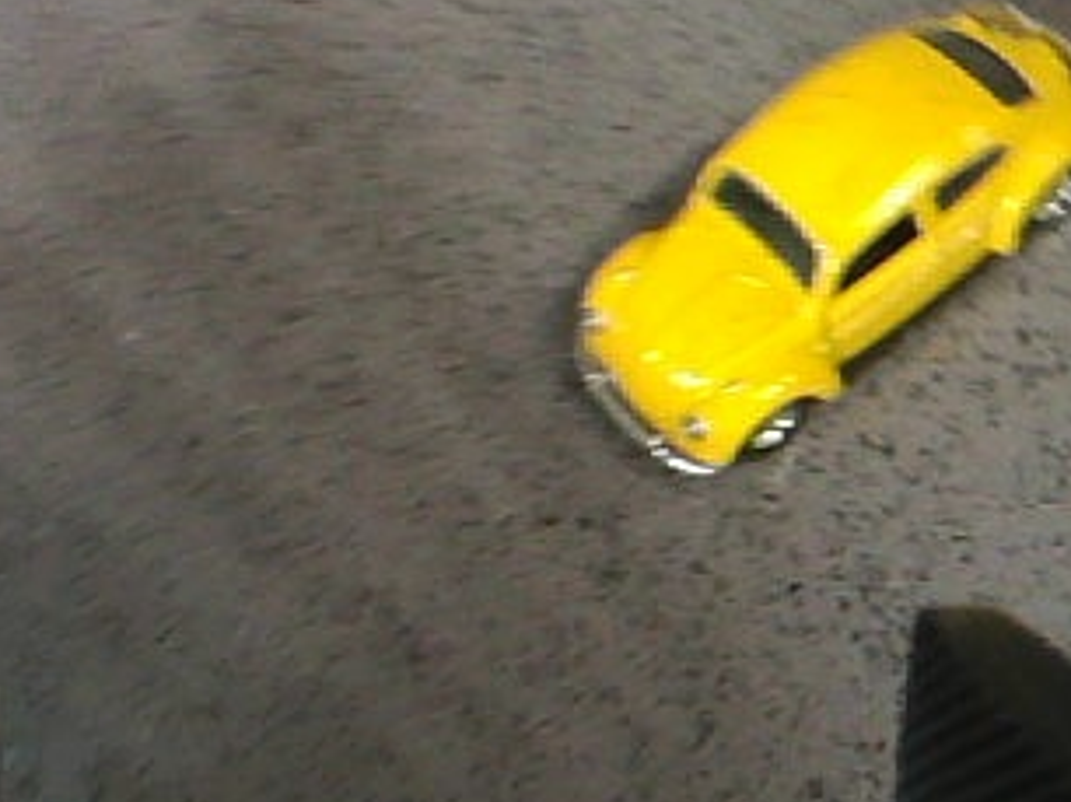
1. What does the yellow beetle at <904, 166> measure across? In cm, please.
4.8 cm
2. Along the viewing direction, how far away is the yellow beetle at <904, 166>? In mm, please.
317 mm
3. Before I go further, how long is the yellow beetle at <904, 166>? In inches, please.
4.5 in
